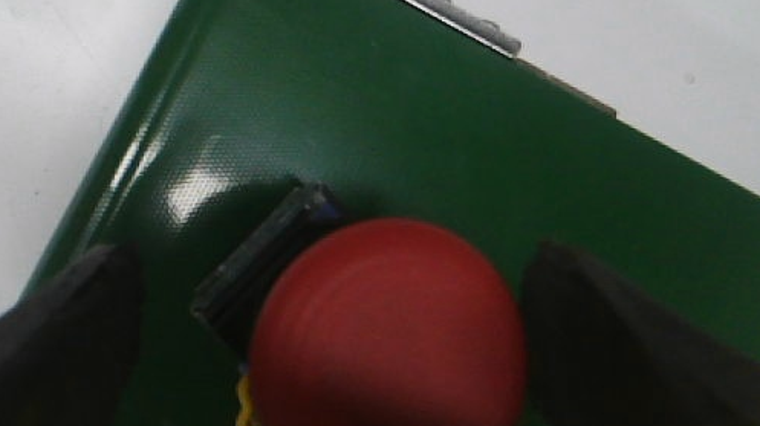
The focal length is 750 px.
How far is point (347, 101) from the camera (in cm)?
17.6
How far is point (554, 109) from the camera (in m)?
0.188
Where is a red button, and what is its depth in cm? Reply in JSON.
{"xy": [387, 350], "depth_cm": 10.7}
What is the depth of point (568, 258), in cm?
11.1
